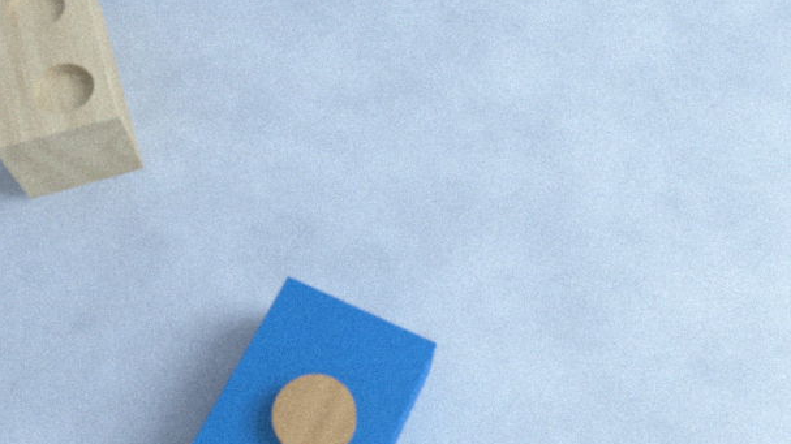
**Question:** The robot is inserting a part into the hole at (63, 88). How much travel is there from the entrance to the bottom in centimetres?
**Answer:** roughly 0.9 cm

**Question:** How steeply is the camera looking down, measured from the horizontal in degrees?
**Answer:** roughly 62 deg

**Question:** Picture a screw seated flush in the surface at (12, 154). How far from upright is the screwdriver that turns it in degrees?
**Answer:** roughly 90 deg

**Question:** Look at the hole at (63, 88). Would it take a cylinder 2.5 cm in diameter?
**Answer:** yes

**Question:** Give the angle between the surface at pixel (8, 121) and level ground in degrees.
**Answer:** roughly 0 deg

